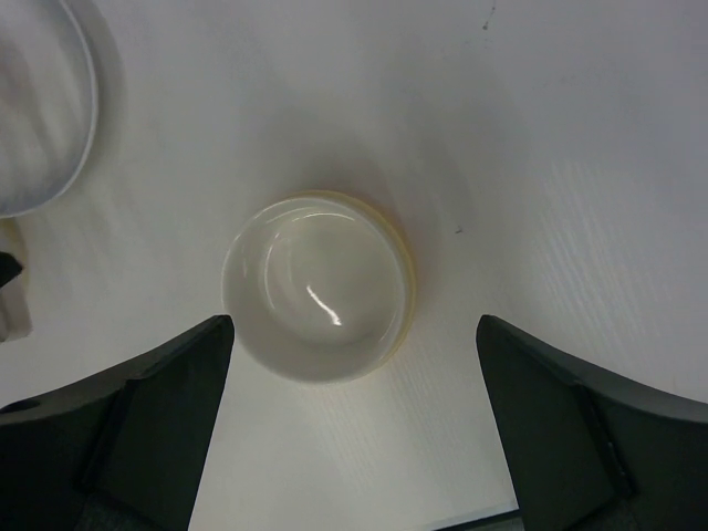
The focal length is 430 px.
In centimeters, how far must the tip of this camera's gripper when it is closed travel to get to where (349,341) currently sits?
15.4

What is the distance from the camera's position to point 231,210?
30.4 centimetres

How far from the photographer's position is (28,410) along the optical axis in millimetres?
71

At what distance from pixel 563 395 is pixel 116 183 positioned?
333mm

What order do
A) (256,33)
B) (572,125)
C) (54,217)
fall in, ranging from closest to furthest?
(572,125), (256,33), (54,217)

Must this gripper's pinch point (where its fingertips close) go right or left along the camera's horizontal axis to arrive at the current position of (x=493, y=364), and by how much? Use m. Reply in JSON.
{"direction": "right", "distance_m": 0.044}

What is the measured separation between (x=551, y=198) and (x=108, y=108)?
1.021ft

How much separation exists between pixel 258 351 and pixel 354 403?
85 millimetres

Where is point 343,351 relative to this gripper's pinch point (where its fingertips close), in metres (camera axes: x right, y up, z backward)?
(-0.008, -0.035, -0.145)

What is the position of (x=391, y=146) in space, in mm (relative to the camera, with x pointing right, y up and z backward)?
(21, 78, -275)

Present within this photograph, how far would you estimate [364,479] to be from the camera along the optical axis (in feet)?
1.035

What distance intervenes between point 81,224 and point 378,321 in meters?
0.242

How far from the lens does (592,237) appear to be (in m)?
0.259

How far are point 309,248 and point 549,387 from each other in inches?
8.61

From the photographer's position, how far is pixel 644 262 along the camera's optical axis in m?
0.255

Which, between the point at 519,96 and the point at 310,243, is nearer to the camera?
the point at 519,96

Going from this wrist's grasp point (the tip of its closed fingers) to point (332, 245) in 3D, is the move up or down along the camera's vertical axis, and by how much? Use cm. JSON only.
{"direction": "up", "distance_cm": 3.6}

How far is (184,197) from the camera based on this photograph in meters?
0.310

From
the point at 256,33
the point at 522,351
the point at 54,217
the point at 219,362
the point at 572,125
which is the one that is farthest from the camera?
the point at 54,217

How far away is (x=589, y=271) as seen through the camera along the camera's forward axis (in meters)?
0.262

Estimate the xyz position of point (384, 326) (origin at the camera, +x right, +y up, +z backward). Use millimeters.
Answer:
(17, -38, -292)

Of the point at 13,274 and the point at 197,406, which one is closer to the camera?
the point at 197,406

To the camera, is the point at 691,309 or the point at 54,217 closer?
the point at 691,309

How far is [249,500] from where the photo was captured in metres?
0.339

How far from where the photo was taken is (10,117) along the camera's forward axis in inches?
12.81

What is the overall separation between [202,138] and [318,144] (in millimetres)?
84

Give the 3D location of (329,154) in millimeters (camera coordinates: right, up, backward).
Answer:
(-19, 76, -284)
